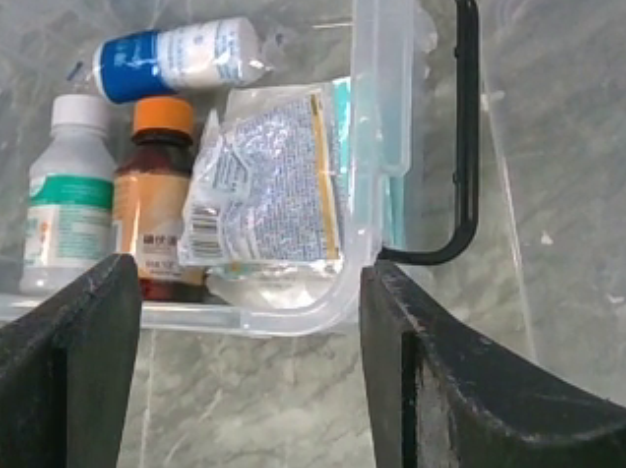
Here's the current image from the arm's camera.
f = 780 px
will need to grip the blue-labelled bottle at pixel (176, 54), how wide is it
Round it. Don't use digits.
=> three centimetres
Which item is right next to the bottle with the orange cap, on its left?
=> A white bottle with a green band on its label is to its left.
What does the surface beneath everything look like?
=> It is a grey-green surface with a marbled pattern.
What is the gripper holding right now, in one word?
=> Nothing
